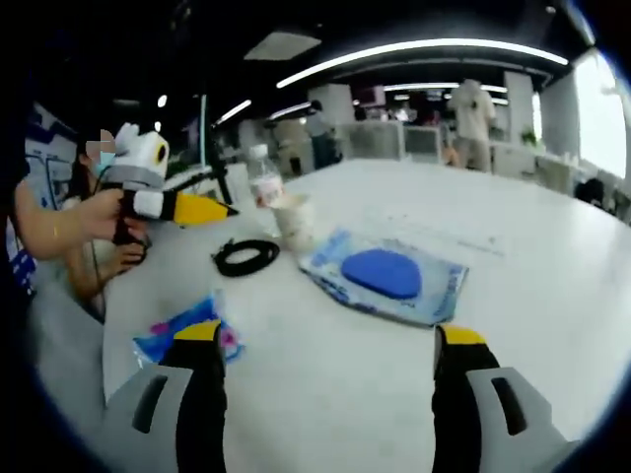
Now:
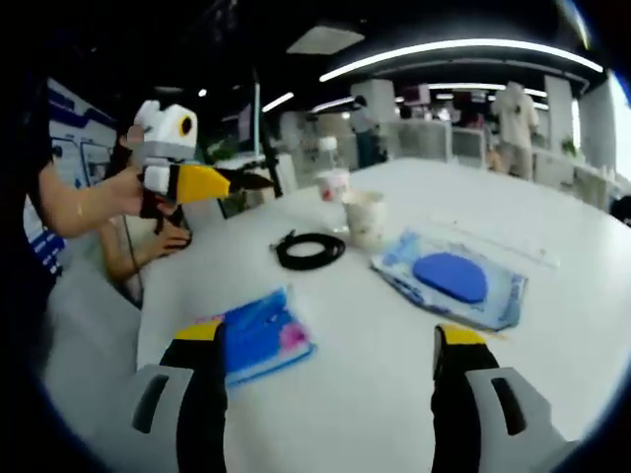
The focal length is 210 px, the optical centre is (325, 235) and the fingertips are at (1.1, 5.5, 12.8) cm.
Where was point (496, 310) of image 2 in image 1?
[430, 305]
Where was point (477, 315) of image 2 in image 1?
[407, 311]
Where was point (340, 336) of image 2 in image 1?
[266, 337]
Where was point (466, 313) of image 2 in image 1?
[395, 310]
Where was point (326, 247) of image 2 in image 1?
[262, 252]
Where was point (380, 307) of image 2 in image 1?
[305, 308]
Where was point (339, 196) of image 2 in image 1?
[271, 202]
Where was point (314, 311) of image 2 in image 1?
[244, 314]
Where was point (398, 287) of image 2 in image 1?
[325, 286]
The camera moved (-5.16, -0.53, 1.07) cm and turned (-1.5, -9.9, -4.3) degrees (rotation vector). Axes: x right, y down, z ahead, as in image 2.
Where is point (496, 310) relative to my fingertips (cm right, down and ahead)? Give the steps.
In image 1: (430, 305)
Lens distortion: too large to triangulate
Depth by eye ≈ 16.1 cm
Right of the camera ≈ 18.8 cm
Down from the camera ≈ 8.3 cm
Offset = (right, down, depth) − fingertips = (18.8, 8.3, 16.1) − (1.1, 5.5, 12.8) = (17.7, 2.8, 3.3) cm
Would closing now pinch that exact spot? no
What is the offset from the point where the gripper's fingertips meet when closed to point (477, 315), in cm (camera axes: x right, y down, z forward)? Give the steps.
In image 1: (407, 311)
Lens distortion: too large to triangulate
Depth by eye ≈ 16.7 cm
Right of the camera ≈ 16.2 cm
Down from the camera ≈ 8.6 cm
Offset = (right, down, depth) − fingertips = (16.2, 8.6, 16.7) − (1.1, 5.5, 12.8) = (15.1, 3.1, 3.9) cm
Would closing now pinch that exact spot? no
